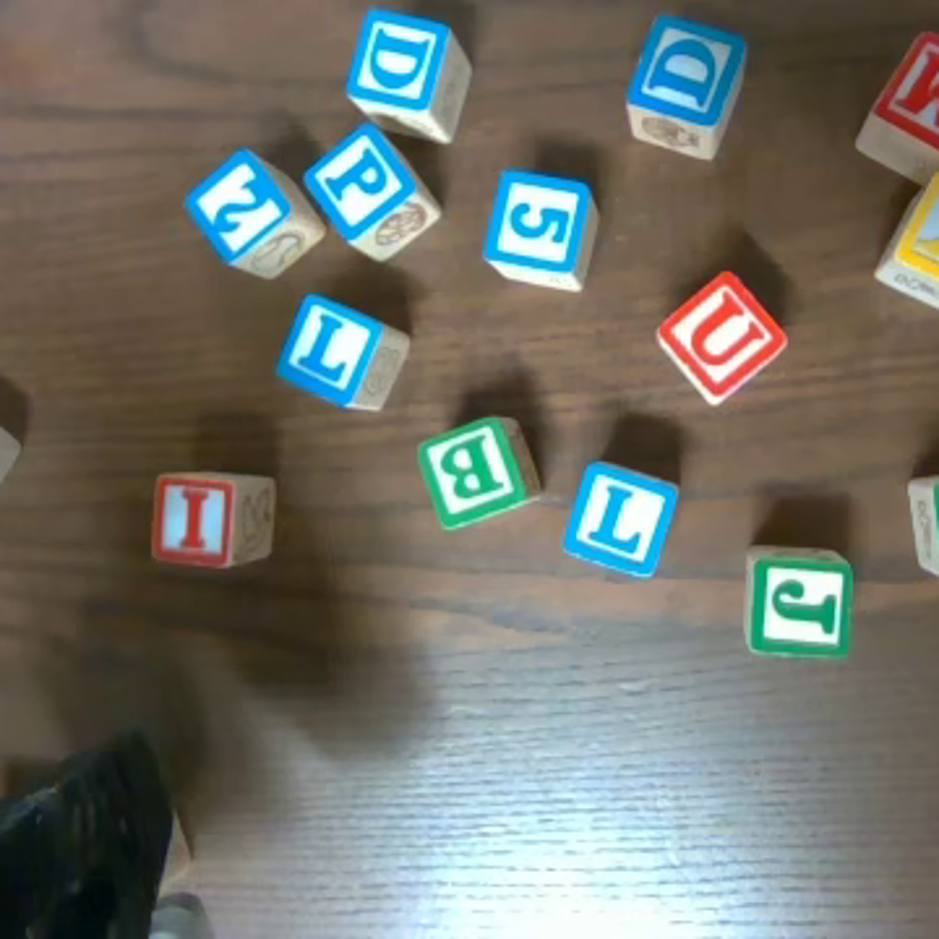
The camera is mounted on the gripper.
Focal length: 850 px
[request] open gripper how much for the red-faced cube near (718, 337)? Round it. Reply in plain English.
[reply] The physical width of the red-faced cube near (718, 337) comes out to 3 cm.
